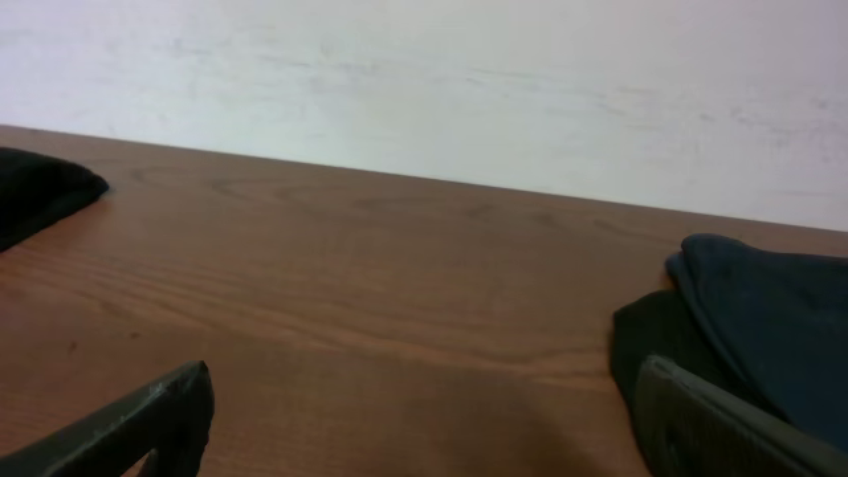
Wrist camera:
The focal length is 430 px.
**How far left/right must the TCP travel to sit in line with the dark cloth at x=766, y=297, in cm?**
Right: 28.2 centimetres.

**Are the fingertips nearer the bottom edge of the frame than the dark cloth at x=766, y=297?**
Yes.

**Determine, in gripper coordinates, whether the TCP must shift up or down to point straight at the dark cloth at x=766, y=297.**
Down.

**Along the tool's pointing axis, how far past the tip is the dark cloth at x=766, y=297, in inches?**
Approximately 8.9 inches.

